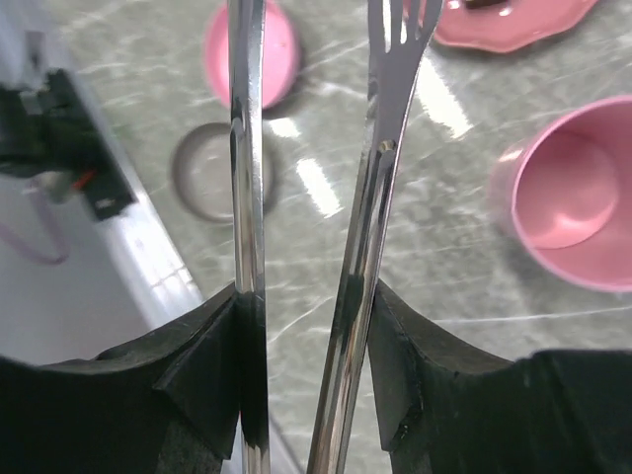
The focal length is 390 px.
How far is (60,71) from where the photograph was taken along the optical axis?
1.639 feet

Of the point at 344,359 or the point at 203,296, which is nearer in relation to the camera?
the point at 344,359

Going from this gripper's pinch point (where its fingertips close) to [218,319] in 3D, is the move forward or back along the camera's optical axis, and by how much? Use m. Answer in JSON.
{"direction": "back", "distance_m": 0.051}

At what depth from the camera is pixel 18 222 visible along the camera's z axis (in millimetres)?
565

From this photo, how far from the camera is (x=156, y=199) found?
0.487 meters

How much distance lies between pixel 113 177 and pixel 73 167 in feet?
0.151

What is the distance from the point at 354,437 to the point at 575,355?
1.528 ft

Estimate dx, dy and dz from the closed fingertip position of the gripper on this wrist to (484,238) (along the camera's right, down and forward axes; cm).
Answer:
(16.0, -1.5, 22.4)

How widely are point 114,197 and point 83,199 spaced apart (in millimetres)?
55

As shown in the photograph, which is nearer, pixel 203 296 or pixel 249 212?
pixel 249 212

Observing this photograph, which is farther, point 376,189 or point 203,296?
point 203,296

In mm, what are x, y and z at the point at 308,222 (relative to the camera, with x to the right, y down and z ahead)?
(-16, -13, 427)

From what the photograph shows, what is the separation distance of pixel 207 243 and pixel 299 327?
15.0 centimetres

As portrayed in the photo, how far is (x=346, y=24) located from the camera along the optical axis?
38.8 cm

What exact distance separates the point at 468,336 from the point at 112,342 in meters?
0.465

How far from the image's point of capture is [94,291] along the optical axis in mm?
534

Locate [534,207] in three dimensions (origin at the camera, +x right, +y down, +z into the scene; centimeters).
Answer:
(19.5, -2.5, 35.6)

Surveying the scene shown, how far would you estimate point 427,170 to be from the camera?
0.381 m

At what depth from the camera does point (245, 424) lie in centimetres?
11.6

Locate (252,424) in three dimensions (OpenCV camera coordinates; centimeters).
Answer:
(-2.1, 5.6, 11.5)

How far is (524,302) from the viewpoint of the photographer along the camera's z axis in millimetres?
369

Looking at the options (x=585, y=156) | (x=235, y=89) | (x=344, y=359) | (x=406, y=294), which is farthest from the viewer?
(x=406, y=294)

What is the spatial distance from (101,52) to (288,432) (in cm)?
52.7

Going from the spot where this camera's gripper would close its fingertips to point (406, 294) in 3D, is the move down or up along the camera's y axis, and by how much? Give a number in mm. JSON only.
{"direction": "down", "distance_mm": 44}

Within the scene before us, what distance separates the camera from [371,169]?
0.118 m

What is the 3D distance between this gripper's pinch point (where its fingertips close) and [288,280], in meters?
0.298

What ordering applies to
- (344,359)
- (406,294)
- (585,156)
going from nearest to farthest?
(344,359) → (585,156) → (406,294)
